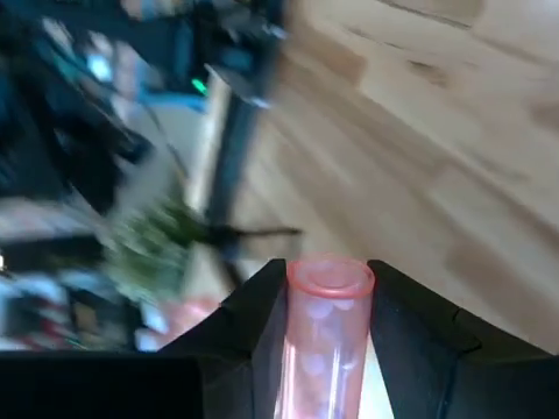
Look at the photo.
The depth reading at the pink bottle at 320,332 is 9 centimeters.
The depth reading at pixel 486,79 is 30 centimeters.
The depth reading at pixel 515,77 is 28 centimeters.
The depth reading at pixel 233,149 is 67 centimeters.
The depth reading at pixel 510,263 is 29 centimeters.
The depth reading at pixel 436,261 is 35 centimeters.
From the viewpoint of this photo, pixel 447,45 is 33 centimeters away.
